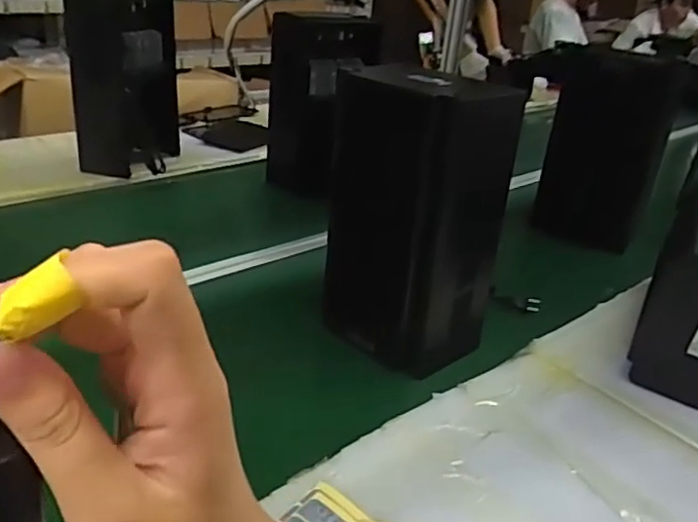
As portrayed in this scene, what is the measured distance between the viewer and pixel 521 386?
2.596ft

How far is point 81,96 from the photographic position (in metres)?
1.271

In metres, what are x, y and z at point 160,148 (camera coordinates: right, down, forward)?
(-0.394, -0.235, 1.347)

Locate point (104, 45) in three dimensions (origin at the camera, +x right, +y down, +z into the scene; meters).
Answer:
(-0.466, -0.412, 1.231)

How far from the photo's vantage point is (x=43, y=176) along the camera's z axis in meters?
1.331

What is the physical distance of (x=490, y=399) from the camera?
761 mm

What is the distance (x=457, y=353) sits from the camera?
0.846 metres

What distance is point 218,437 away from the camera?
0.188m

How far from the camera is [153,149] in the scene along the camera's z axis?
1.314m

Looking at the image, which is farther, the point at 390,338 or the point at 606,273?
the point at 606,273

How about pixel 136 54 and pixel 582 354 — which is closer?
pixel 582 354

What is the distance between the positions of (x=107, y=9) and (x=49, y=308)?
1.214 m

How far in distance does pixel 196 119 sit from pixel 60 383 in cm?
164.6

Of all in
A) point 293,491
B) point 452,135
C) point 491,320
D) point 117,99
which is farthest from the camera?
point 117,99

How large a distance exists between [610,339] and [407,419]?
1.140ft

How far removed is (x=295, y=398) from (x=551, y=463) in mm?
334

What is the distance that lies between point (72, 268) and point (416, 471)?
1.821 feet

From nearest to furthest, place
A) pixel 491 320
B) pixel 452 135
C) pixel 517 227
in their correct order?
pixel 452 135 < pixel 491 320 < pixel 517 227

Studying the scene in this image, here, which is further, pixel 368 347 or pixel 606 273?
pixel 606 273

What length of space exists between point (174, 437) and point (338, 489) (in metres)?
0.476

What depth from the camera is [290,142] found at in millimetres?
1321

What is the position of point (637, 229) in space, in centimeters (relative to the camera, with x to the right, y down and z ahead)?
(57.6, -6.3, 128.8)

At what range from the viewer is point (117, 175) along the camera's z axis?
1306 millimetres
